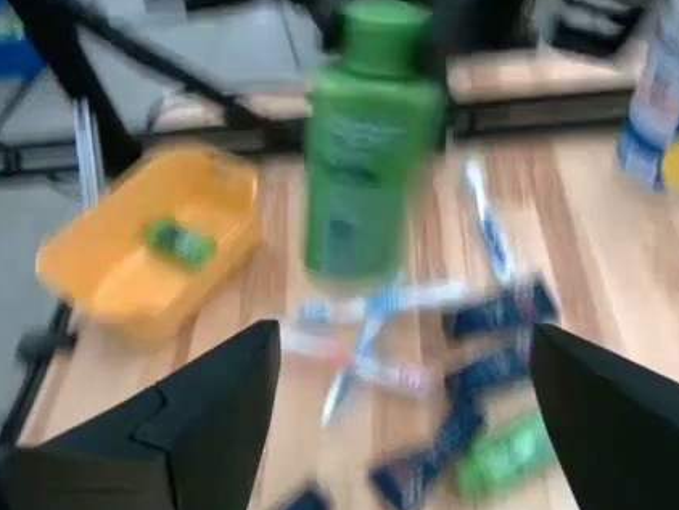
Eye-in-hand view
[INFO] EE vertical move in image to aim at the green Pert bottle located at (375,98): up
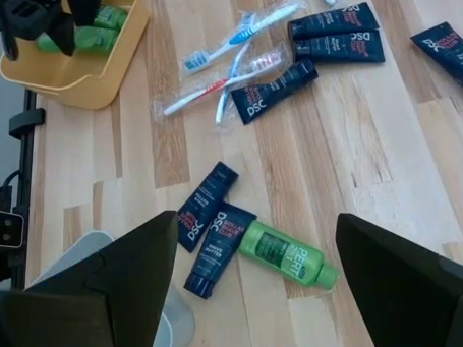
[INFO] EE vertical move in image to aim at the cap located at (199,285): down
